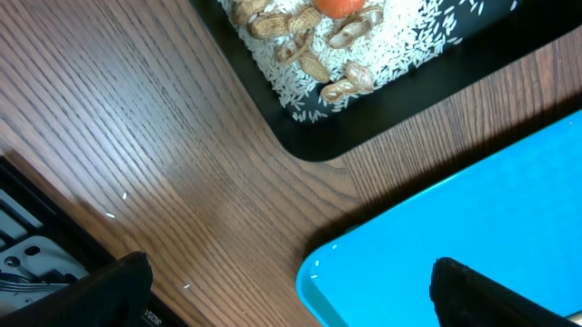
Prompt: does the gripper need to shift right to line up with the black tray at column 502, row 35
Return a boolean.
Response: True

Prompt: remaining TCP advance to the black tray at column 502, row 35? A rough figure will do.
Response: 0.12 m.

